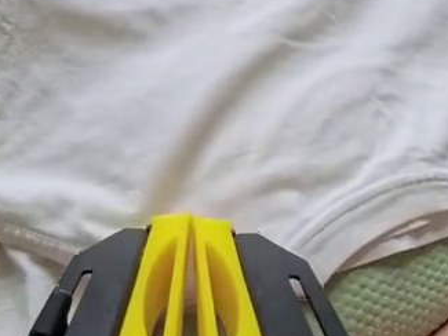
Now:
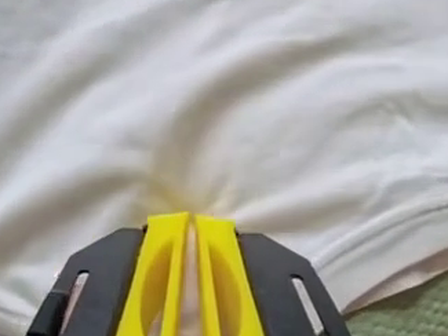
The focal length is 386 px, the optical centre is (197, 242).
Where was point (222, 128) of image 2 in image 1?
[240, 109]
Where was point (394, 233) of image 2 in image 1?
[382, 205]
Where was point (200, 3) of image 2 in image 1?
[224, 7]
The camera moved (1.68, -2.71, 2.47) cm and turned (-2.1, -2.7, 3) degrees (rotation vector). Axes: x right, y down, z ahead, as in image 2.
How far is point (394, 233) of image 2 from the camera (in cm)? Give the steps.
In image 1: (382, 205)
Lens distortion: too large to triangulate
Depth ≈ 15.6 cm
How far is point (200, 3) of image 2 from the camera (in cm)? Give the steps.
In image 1: (224, 7)
Lens distortion: too large to triangulate
Depth ≈ 17.8 cm
